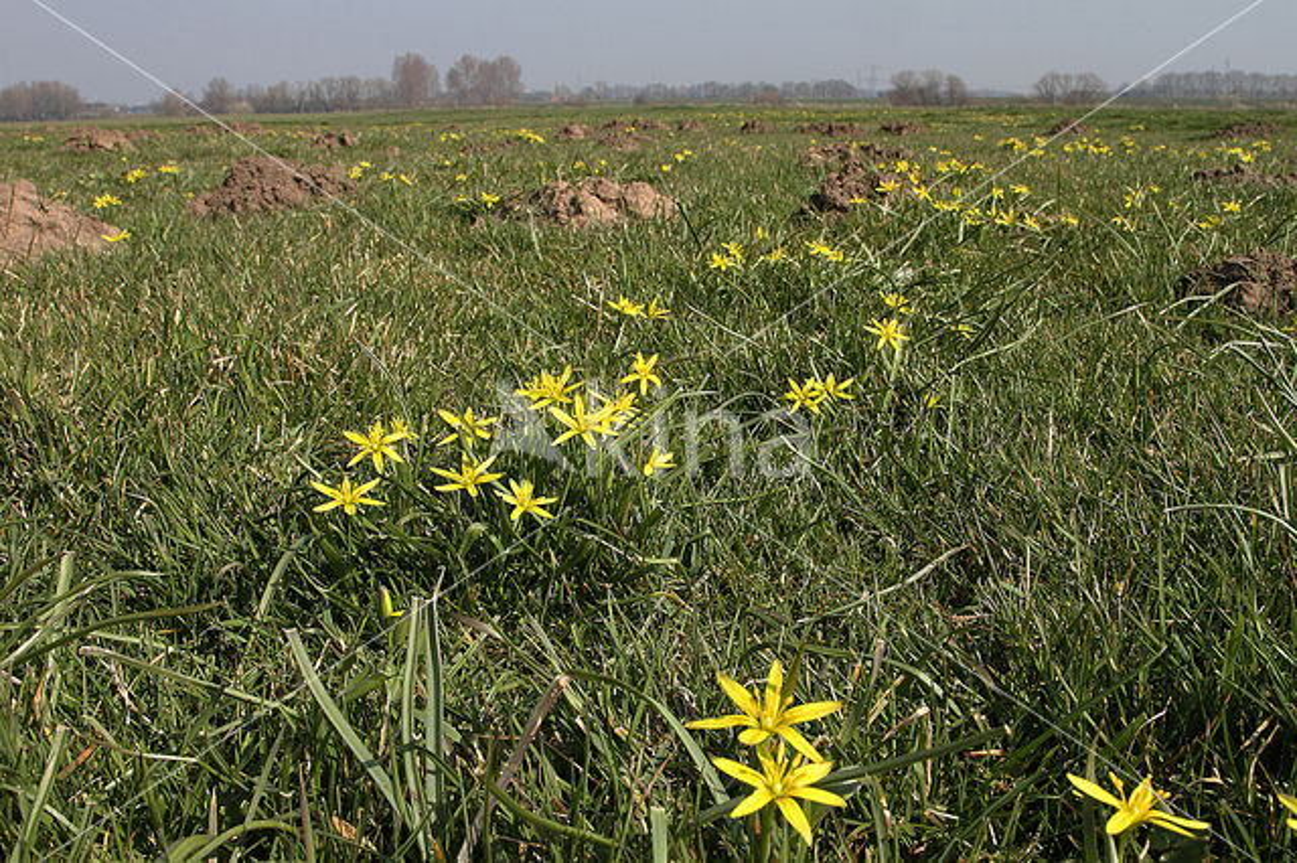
Q: The point at (708, 582) and the yellow flower at (769, 714): which is further from the camera?
A: Of the point at (708, 582) and the yellow flower at (769, 714), the more remote from the camera is the point at (708, 582).
Q: What distance is the point at (671, 511) from the camera at in m?
A: The z-distance from the camera to the point at (671, 511) is 0.290 m.
Q: Estimate depth: the point at (165, 578). (Unit: m)
A: The distance between the lens and the point at (165, 578) is 0.282 m.
Q: Compute the norm of the vector from the yellow flower at (769, 714) to the point at (165, 578). (Unit: m)
A: The Euclidean distance from the yellow flower at (769, 714) to the point at (165, 578) measures 0.188 m.
Q: Please tell me the depth of the point at (827, 592) as seen from the camera. (Unit: m)
A: The z-distance from the camera to the point at (827, 592) is 0.274 m.
Q: What distance separates the point at (708, 582) from the point at (671, 511) in m?
A: A string stretched from the point at (708, 582) to the point at (671, 511) would measure 0.024 m.
